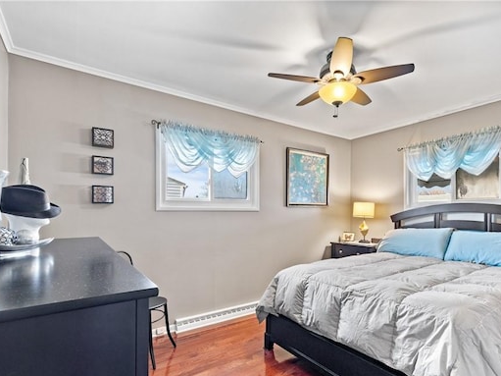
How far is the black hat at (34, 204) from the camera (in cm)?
123.6
